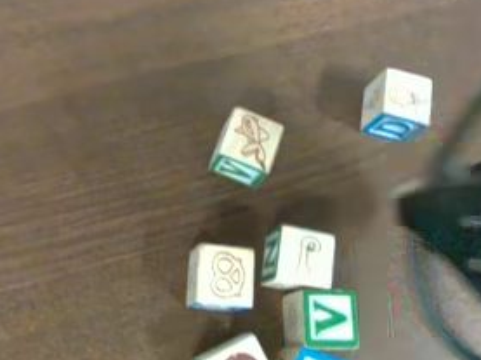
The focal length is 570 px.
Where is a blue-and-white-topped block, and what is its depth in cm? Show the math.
Pixel: (398, 93)
Opposite edges: (394, 140), (399, 71)
Apparent span = √((399 − 394)² + (140 − 71)²) = 69 px
Real span ≈ 4.2 cm
Distance from the camera = focal length × real span / apparent span = 570 × 4.2 / 69 = 34.7 cm
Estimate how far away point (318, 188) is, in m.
0.345
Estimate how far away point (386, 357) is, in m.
0.323
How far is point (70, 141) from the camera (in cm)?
33.1
